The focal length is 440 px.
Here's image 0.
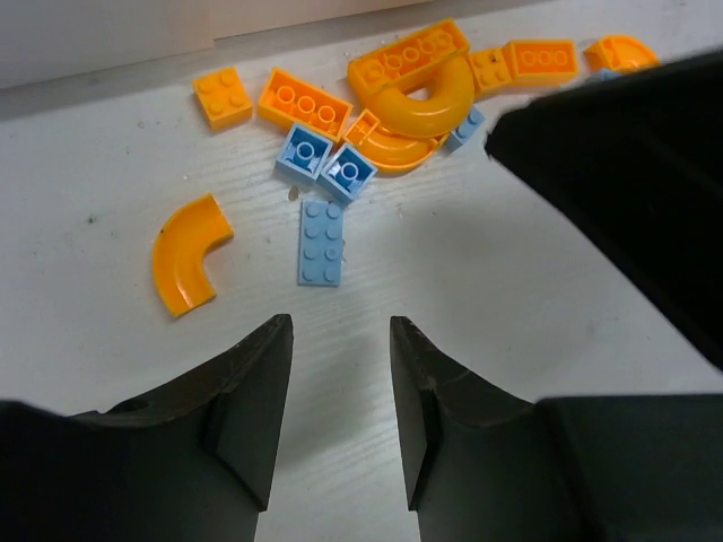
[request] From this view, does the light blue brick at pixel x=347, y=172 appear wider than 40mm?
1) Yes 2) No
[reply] 2) No
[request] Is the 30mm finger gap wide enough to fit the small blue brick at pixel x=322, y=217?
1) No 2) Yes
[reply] 2) Yes
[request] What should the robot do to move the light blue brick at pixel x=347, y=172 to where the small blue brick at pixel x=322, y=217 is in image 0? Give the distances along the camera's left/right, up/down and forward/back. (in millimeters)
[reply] Left 9mm; down 17mm; back 0mm.
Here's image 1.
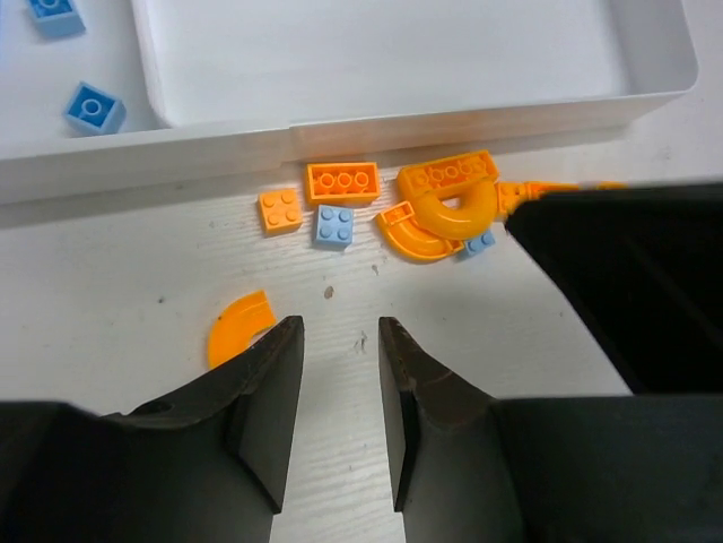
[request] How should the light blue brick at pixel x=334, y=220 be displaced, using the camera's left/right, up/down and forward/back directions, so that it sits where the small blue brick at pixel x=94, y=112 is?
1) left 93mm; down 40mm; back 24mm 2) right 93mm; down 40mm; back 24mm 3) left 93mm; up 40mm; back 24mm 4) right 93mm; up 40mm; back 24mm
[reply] 3) left 93mm; up 40mm; back 24mm
